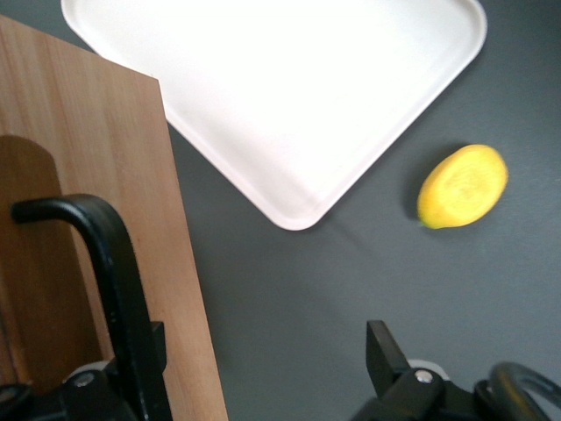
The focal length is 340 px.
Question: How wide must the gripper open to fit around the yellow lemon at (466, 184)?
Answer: 6 centimetres

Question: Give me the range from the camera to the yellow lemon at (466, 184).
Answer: 29 centimetres

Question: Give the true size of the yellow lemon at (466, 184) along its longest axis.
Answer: 8 centimetres

